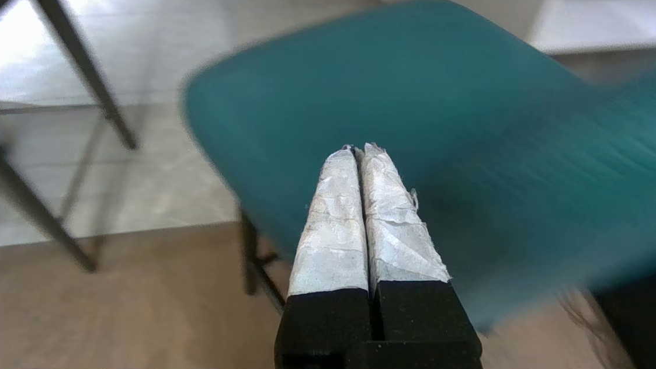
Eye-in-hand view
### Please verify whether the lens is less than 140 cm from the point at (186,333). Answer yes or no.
Yes.

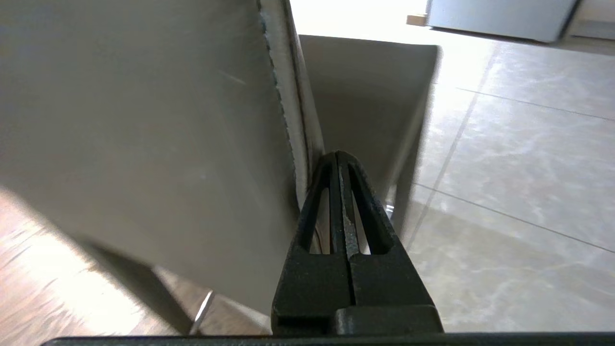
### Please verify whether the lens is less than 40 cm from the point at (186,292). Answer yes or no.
No.

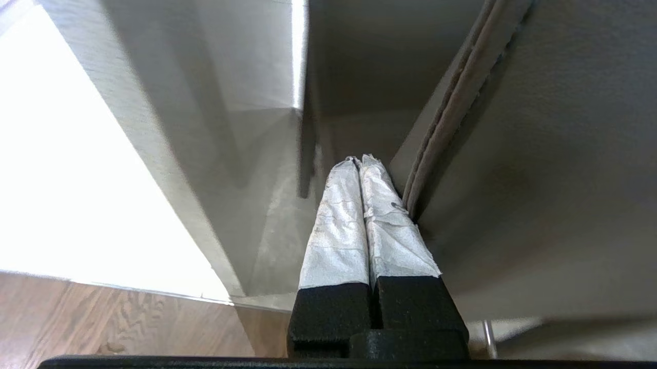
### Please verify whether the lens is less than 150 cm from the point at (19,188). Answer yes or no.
Yes.

